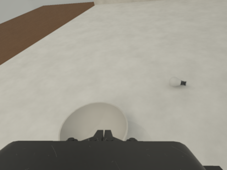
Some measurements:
Tell me the distance from the viewpoint to the bowl located at x=94, y=121. In cm, please.
Answer:
35.9cm from the camera.
Find the depth of pixel x=151, y=9. In cm, please.
Answer:
I'd say 98.5cm.
Looking at this photo, would you say pixel x=39, y=136 is nearer to the camera than pixel x=133, y=27? True or false?
Answer:
true
Can you tell how far pixel x=169, y=110 is from the camera? In cm, please.
Answer:
About 36.4cm from the camera.
Judging from the image, how far is pixel x=151, y=9 from the bowl located at x=94, y=121? In cm, please.
Answer:
About 87.3cm, straight-line.
How far into the scene is pixel x=215, y=16, counting from the camera? In cm, please.
Answer:
It's roughly 74.9cm from the lens.
Which has the larger depth value, pixel x=184, y=3 or pixel x=69, y=133?
Answer:
Farther: pixel x=184, y=3
What's the spatial distance between pixel x=39, y=136 and pixel x=133, y=27? In cm, please.
Answer:
That's roughly 65.0cm.
